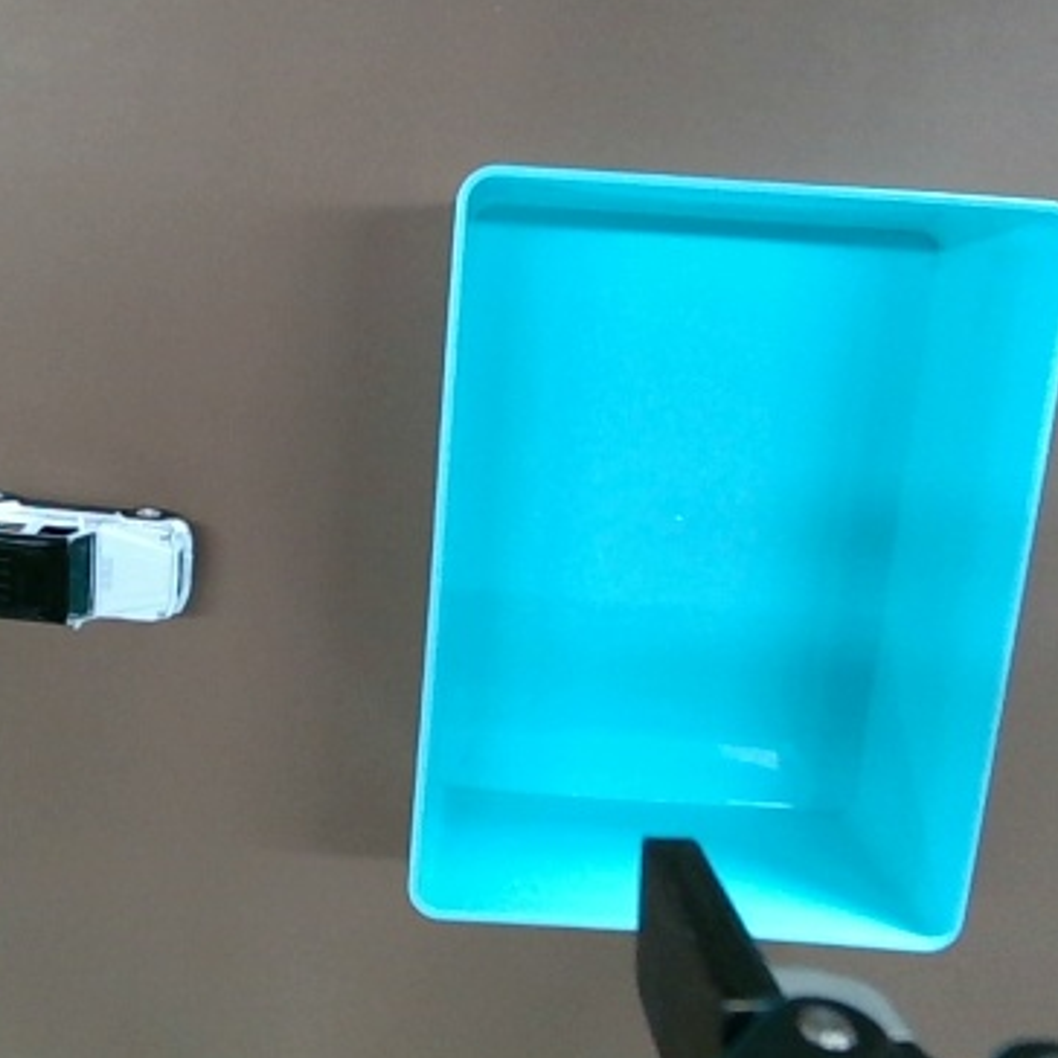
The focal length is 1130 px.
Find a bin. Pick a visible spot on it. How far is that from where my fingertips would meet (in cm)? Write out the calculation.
Where the fingertips would meet: at (319, 856), depth ≈ 16.4 cm
Bin: at (969, 530), depth ≈ 49.2 cm
Forward = object depth − fingertip depth = 49.2 − 16.4 = 32.8 cm
Right of the fingertips ≈ 26.4 cm
Down from the fingertips ≈ -2.3 cm
Straight-line distance = √(forward² + right² + down²) = √(32.8² + 26.4² + (-2.3)²) = 42.2 cm
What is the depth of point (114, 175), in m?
0.531
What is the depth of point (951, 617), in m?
0.502
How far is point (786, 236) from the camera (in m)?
0.526
